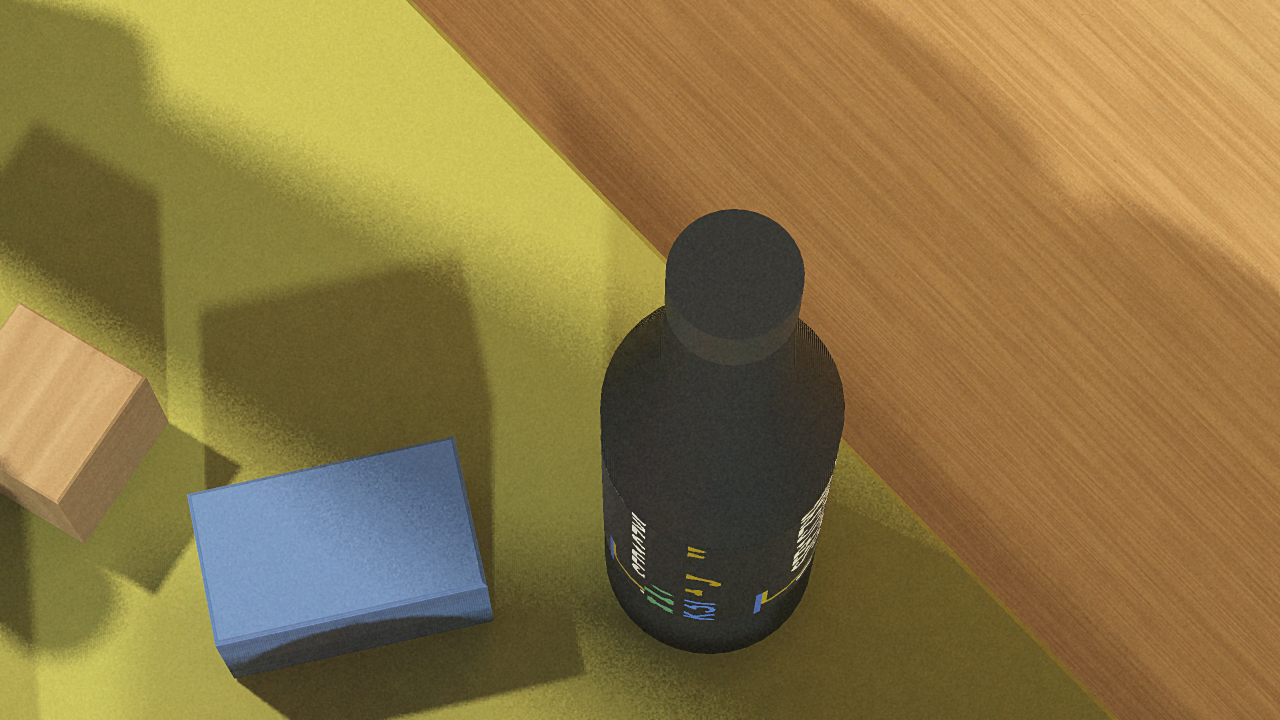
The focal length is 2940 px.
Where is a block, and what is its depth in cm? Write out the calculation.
Pixel: (69, 423)
Opposite edges: (10, 497), (99, 349)
Size in pixels = √((99 - 10)² + (497 - 349)²) = 173 px
True size ≈ 5.1 cm
Distance = focal length × true size / size in pixels = 2940 × 5.1 / 173 = 86.7 cm
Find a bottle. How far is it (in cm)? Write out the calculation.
Pixel: (719, 441)
Opposite edges: (601, 431), (842, 431)
Size in pixels = 842 - 601 = 241 px
True size ≈ 5.8 cm
Distance = focal length × true size / size in pixels = 2940 × 5.8 / 241 = 70.8 cm
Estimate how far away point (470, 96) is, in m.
0.896
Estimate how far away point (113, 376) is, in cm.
82.1
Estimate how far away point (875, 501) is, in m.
0.855
